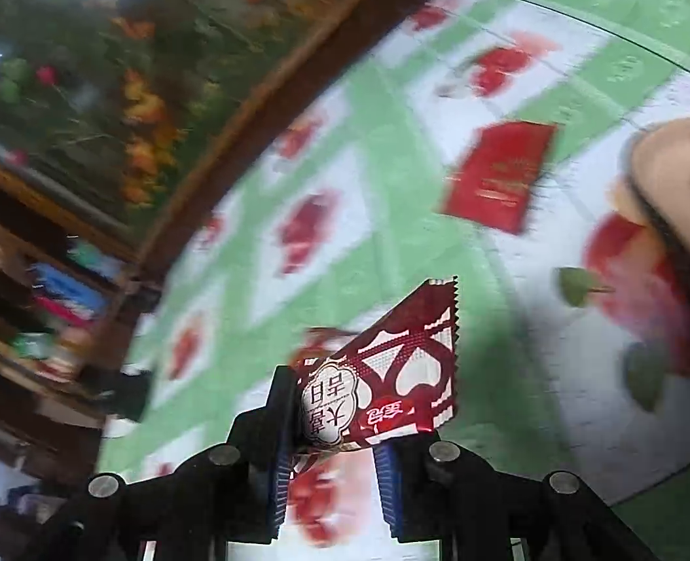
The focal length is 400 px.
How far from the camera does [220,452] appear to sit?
77 millimetres

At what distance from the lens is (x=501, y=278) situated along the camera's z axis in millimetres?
161

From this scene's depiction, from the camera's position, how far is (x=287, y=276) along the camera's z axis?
31.1cm

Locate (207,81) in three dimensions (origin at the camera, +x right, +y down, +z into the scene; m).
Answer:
(-0.420, -0.615, 1.085)

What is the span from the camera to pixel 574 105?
0.169 m

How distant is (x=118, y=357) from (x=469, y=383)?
1753 mm

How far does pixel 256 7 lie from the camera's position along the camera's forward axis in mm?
952

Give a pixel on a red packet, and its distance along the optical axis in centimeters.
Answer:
(499, 177), 16.7 centimeters

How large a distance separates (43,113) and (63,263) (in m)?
0.633

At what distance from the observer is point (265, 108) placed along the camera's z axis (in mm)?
1076

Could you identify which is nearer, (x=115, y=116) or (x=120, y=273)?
(x=115, y=116)

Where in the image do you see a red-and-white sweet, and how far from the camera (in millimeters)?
[384, 380], 93 millimeters

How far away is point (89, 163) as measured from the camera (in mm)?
1189

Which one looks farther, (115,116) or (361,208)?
(115,116)

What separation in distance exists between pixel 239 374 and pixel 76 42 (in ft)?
4.062

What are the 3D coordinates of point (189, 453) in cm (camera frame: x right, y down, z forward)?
(-12.7, 14.3, 29.2)

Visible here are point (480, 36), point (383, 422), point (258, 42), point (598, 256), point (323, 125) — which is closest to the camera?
point (383, 422)

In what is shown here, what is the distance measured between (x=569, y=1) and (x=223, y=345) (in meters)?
0.394

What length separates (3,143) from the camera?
1.053 metres
